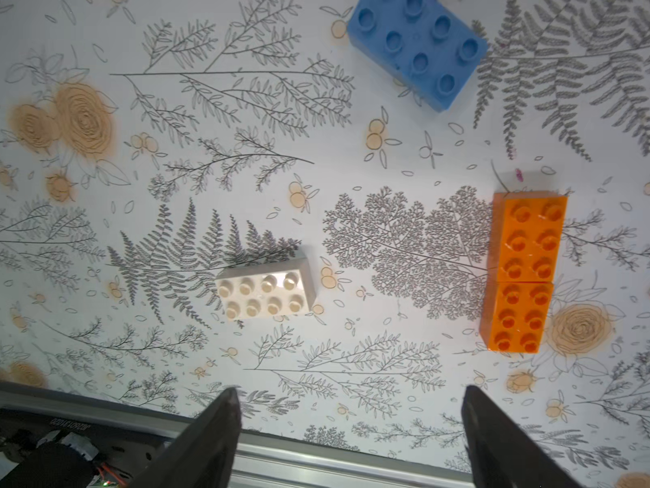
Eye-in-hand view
Input: If rows were numbered upward starting from the bottom edge, which of the blue brick at (421, 43) or the orange brick at (515, 309) would be in a higher-numbered row? Answer in JSON.
Output: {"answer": "the blue brick"}
Input: If the orange brick at (515, 309) were knocked straight sideways toward the farther of the photo's left and right edges, which edge would it head for, right or left? Answer in JSON.
Output: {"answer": "left"}
